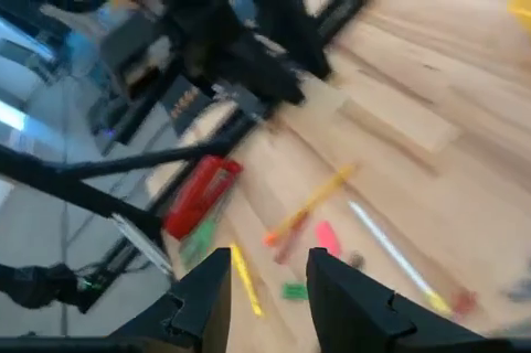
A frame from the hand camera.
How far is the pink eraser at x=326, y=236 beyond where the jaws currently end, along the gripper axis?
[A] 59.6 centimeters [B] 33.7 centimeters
B
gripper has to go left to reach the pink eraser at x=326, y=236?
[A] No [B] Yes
A
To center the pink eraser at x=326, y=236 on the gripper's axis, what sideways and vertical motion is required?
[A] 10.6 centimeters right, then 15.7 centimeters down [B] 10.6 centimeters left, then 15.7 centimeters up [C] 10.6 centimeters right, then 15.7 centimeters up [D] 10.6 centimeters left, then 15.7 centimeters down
A
